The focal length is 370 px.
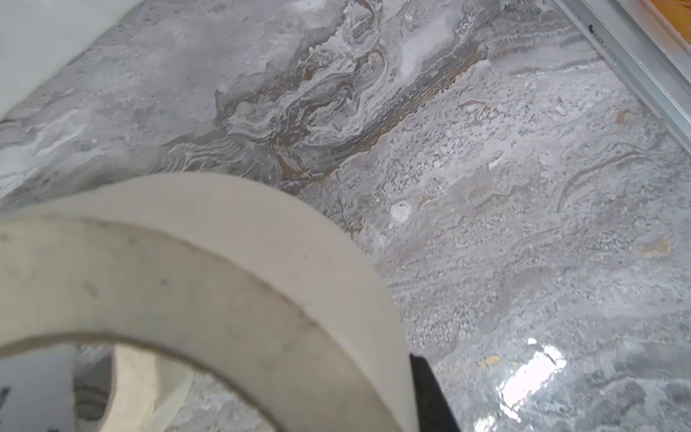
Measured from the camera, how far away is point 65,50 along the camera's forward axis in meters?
0.198

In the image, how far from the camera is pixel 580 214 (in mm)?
178

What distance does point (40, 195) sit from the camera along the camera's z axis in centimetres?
21.1

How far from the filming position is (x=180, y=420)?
0.206m

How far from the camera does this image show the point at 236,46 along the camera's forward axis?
198 mm

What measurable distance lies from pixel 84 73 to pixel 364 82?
156 mm

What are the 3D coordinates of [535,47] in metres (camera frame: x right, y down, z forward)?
(0.099, -0.081, 0.176)

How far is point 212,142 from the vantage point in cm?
20.0

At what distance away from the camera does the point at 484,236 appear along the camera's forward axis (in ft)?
0.604

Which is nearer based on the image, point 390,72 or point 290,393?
point 290,393

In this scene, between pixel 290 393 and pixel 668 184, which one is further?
pixel 668 184

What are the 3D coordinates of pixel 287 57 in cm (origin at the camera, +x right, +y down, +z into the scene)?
(-3.1, -8.1, 19.4)

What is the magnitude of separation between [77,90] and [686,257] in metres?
0.329

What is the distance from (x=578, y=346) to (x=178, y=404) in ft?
0.654

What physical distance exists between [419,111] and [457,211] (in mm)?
51

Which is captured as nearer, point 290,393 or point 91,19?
point 290,393

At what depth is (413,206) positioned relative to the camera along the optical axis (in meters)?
0.187

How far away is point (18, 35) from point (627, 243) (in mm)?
305

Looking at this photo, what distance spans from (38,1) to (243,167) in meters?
0.109

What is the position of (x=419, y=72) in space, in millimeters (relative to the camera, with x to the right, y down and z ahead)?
(39, -70, 184)

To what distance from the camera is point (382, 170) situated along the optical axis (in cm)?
18.8
